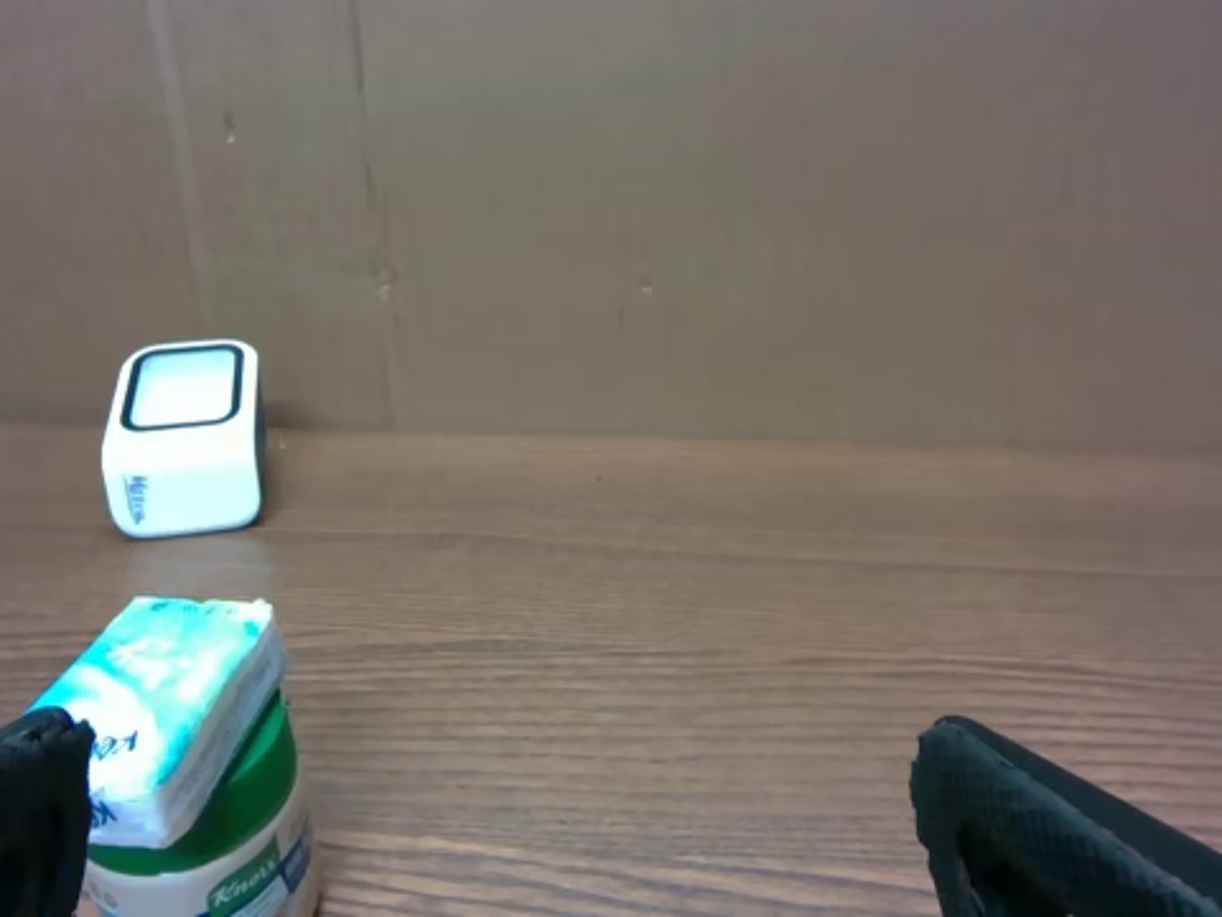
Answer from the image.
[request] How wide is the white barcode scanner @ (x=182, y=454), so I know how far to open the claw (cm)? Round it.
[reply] about 9 centimeters
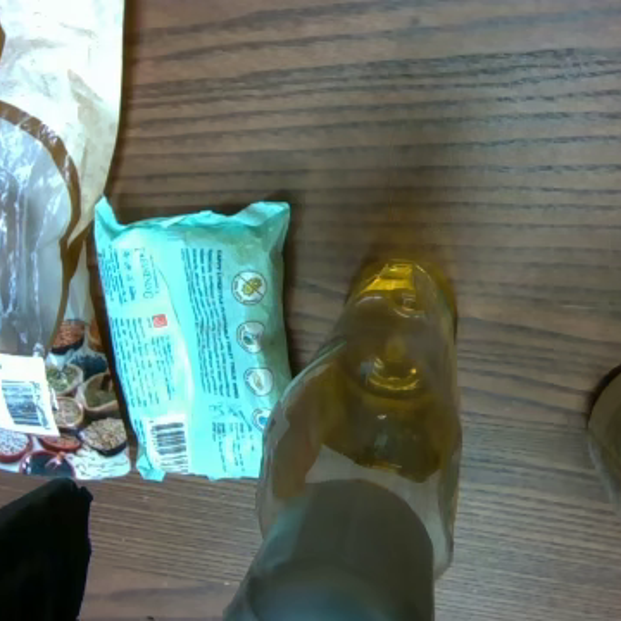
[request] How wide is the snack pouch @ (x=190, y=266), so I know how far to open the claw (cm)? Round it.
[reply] about 7 centimeters
